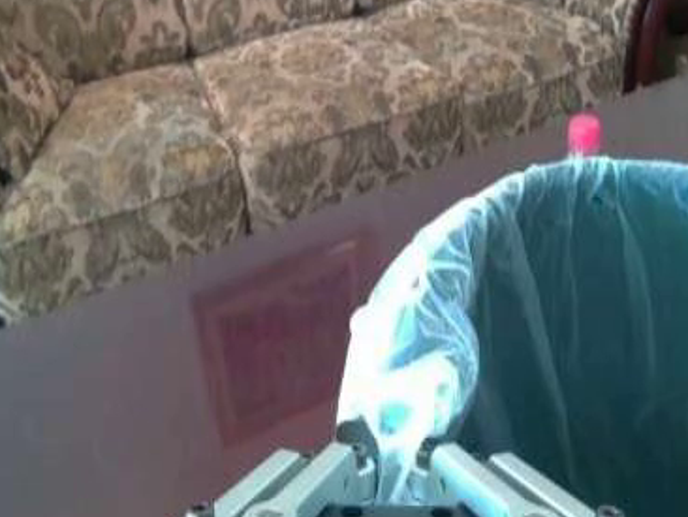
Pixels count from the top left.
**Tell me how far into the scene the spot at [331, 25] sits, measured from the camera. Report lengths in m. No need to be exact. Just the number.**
1.84

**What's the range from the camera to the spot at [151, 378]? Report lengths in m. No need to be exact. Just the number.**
0.78

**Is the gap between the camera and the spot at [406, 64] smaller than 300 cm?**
Yes.

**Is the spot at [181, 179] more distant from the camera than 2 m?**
No.

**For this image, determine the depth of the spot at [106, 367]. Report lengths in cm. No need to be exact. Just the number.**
80

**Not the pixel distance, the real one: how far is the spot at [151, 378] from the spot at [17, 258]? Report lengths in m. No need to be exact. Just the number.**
0.63

